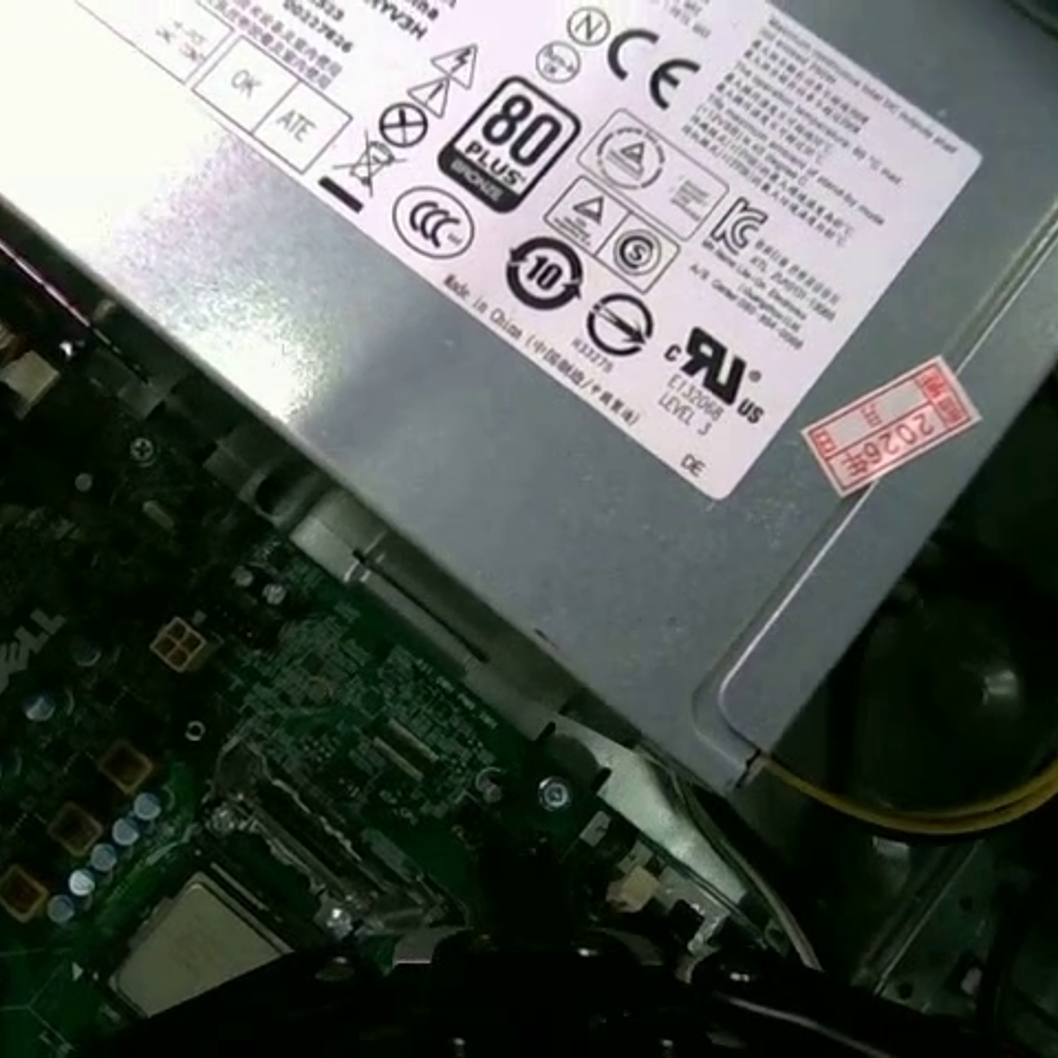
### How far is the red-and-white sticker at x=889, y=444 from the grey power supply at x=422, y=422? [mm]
Roughly 42 millimetres in a straight line.

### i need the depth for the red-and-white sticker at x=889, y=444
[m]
Its depth is about 0.077 metres.

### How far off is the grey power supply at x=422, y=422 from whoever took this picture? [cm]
About 7.7 centimetres from the camera.

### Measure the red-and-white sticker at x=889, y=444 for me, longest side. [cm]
Around 1.5 centimetres, longest side.

